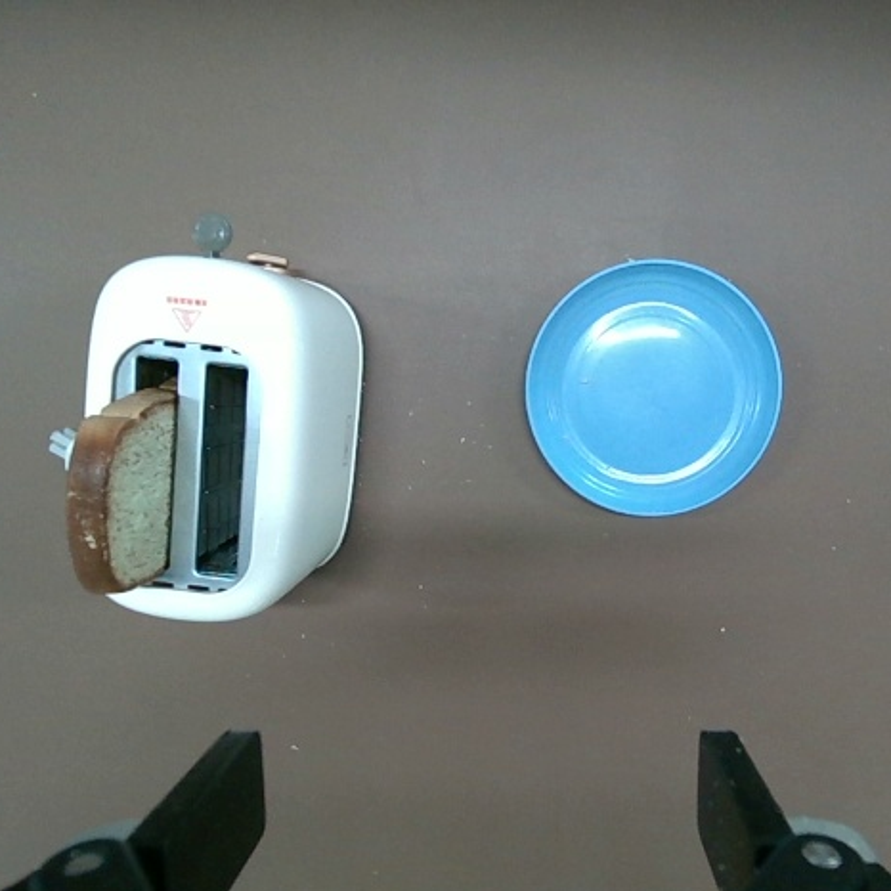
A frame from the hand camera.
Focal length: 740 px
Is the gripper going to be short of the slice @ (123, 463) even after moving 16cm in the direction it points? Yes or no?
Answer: yes
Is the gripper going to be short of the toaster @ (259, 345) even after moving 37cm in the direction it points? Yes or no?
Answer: no
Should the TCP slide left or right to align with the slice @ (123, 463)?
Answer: left
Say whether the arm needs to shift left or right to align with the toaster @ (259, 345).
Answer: left
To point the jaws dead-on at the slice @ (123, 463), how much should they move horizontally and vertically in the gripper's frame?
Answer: 20.2cm to the left; 4.5cm up
